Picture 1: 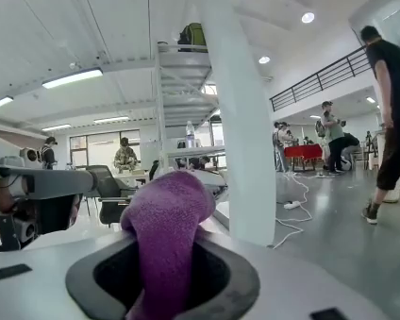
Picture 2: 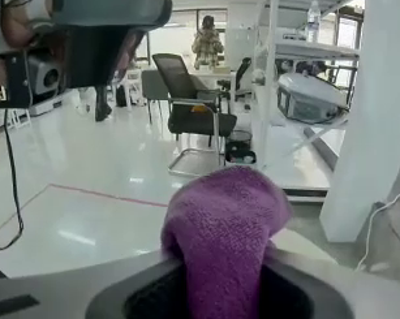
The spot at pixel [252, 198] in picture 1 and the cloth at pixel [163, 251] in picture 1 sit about 0.9 m from each other.
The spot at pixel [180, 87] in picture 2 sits 1.5 m from the camera.
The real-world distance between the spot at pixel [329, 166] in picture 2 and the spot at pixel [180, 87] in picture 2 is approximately 1.3 m.
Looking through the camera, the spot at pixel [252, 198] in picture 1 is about 0.9 m away.
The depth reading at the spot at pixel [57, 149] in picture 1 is 3.5 m.
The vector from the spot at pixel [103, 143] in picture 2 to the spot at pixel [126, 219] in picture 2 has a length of 1.5 m.
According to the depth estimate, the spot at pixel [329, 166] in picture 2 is 1.3 m from the camera.
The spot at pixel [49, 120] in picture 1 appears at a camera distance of 2.9 m.
